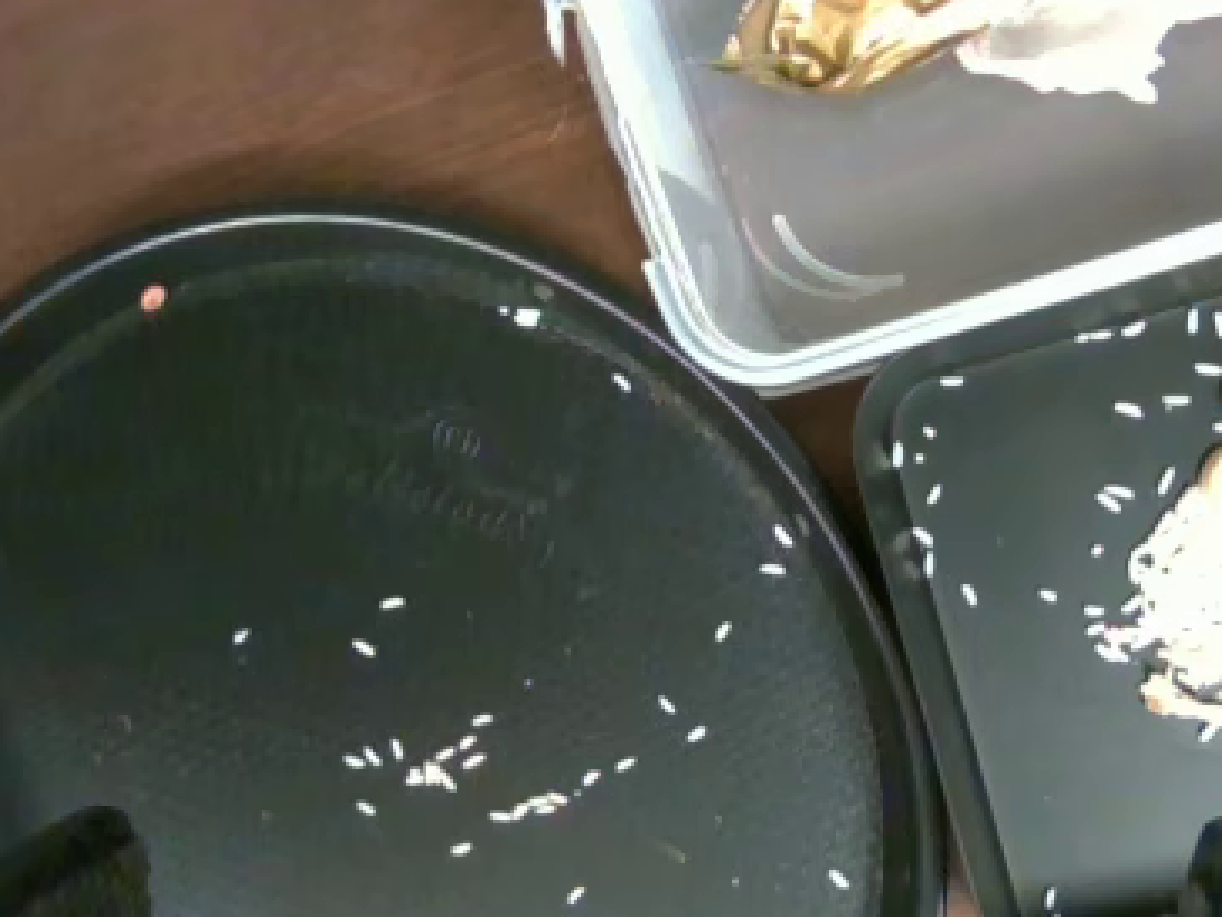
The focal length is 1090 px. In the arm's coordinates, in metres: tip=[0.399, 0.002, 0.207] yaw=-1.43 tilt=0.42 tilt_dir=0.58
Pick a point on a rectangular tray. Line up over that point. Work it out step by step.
Rectangular tray: at (894, 216)
Spot straight below the gripper: (804, 560)
Offset right in the image: about 0.023 m
Offset up in the image: about 0.092 m
Image right, in the arm's axes = (cos(yaw), sin(yaw)) = (cos(-1.43), sin(-1.43)) = (0.140, -0.990)
Image up, in the arm's axes = (-sin(yaw), cos(yaw)) = (0.990, 0.140)
Move = offset right * image right + offset up * image up = 0.023 * (0.140, -0.990) + 0.092 * (0.990, 0.140) = (0.094, -0.010) m
New position = tip + move = (0.399, 0.002) + (0.094, -0.010) = (0.493, -0.008) m
Distance to move = sqrt(0.094^2 + (-0.010)^2) = 0.095 m
Lined up to begin with (within 0.02 m)? 0.095 >= 0.02, so no
